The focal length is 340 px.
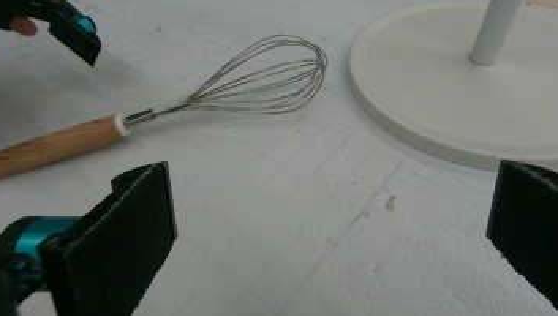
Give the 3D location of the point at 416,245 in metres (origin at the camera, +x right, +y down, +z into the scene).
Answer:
(0.071, 0.045, 0.174)

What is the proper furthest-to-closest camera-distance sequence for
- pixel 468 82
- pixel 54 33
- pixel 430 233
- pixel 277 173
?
pixel 54 33 > pixel 468 82 > pixel 277 173 > pixel 430 233

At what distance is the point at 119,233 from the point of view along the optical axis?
0.227 feet

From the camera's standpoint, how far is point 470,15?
0.31 m

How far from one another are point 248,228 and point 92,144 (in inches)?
5.14

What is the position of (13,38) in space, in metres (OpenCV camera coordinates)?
(-0.294, -0.132, 0.392)

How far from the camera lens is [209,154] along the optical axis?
23.6 centimetres

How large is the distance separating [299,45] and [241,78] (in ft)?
0.23

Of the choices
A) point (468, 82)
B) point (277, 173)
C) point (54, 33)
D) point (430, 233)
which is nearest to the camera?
point (430, 233)

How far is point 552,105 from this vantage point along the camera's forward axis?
221mm

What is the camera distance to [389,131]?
23.1 centimetres

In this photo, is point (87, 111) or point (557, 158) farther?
point (87, 111)

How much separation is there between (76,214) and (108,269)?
0.17 metres

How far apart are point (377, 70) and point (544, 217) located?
0.692 feet

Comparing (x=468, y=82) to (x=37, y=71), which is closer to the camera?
(x=468, y=82)

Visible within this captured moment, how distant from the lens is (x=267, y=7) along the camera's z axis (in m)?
0.38

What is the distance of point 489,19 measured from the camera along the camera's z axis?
23.7 centimetres

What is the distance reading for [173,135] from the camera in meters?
0.25

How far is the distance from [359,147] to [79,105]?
0.23 meters

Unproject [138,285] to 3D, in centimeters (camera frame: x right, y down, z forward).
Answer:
(-3.0, 2.8, 7.5)

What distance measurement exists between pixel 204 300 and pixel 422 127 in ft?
0.54

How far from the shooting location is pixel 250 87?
283 millimetres

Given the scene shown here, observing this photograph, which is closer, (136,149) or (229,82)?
(136,149)
